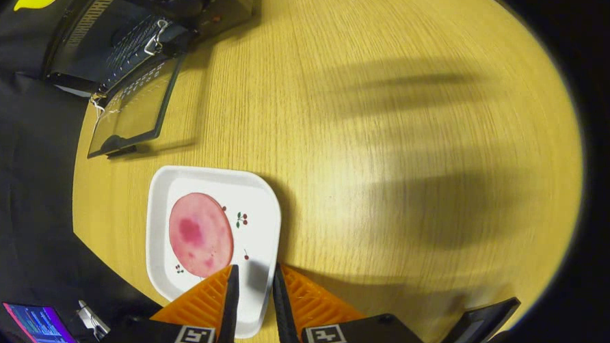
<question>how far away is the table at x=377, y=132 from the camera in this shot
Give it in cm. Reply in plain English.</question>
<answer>Close to 15.6 centimeters.</answer>
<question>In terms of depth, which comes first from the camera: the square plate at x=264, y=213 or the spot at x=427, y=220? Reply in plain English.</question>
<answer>I'd say the spot at x=427, y=220.</answer>
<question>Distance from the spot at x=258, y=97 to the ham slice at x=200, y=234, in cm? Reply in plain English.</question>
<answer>approx 15.6 centimeters</answer>
